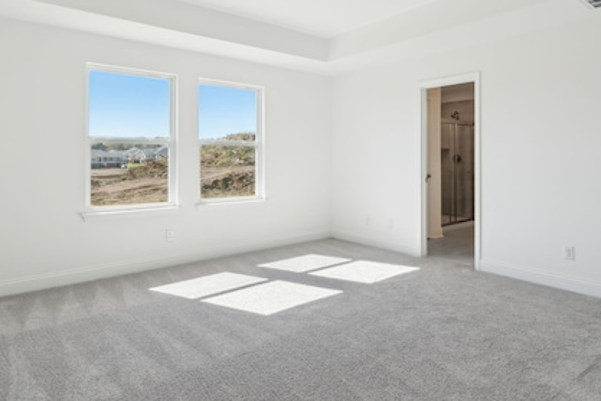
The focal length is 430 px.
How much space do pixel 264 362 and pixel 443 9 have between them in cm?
335

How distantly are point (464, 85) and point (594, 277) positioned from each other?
4315 mm

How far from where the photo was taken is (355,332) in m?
3.04

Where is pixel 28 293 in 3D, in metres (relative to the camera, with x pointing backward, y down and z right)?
(-4.16, 0.80, -2.40)

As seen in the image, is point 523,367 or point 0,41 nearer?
point 523,367

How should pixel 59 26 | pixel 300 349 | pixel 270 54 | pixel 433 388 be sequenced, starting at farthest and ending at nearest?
pixel 270 54 > pixel 59 26 > pixel 300 349 > pixel 433 388

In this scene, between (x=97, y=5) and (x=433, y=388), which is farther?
(x=97, y=5)

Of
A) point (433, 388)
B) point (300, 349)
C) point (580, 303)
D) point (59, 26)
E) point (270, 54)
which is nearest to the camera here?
point (433, 388)

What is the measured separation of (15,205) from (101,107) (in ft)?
3.88

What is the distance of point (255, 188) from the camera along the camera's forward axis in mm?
5713

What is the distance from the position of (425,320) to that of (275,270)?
1895mm

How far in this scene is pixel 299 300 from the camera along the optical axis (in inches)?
147

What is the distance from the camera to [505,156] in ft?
13.6

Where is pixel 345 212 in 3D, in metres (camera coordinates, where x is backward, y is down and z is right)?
(-6.09, 0.16, 0.66)

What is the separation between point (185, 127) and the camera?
4.95 m

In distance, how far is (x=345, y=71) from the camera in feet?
19.0

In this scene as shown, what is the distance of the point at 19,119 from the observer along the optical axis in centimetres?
402

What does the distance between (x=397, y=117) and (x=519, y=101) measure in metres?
1.57

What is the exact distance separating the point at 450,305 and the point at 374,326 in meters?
0.79

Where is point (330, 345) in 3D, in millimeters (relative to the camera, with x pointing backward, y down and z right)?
(-2858, 929, 211)

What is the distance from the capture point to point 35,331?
130 inches

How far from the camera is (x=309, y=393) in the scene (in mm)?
2321
